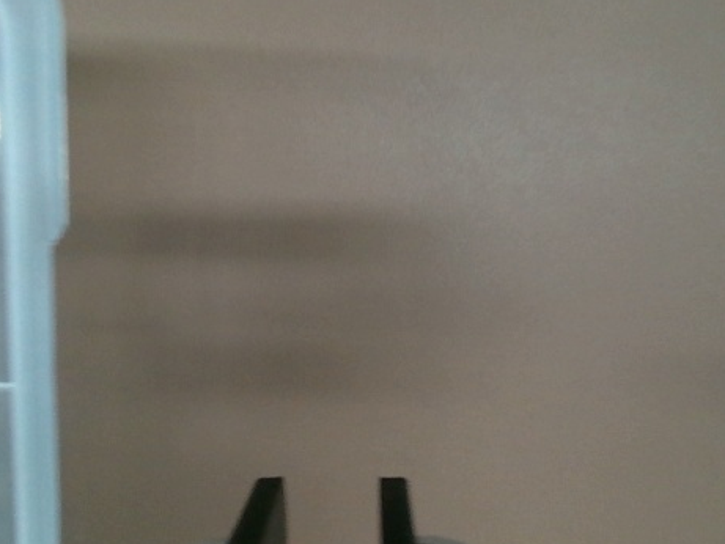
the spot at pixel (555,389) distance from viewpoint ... 375mm
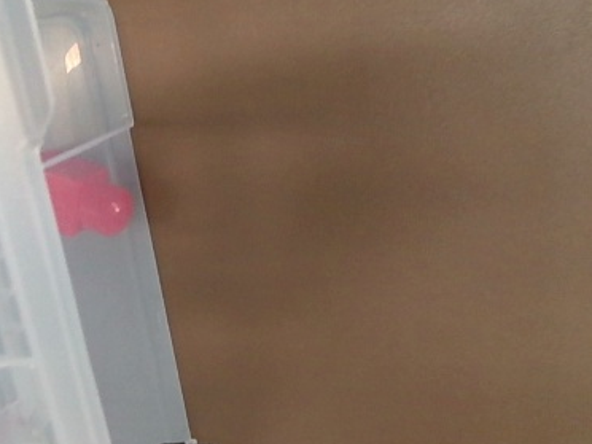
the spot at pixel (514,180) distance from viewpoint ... 281mm
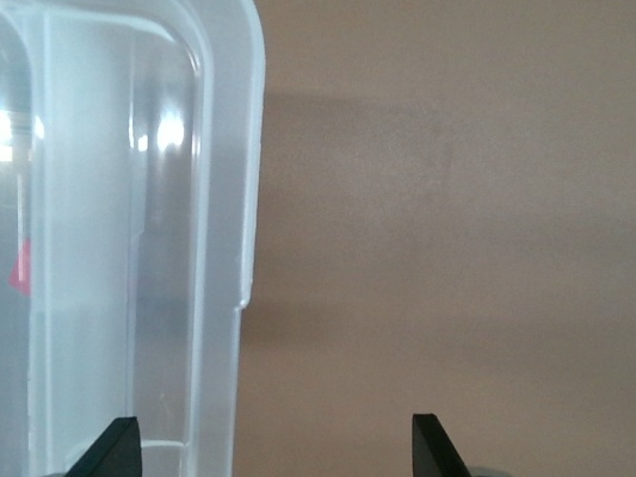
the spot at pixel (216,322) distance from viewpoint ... 193mm
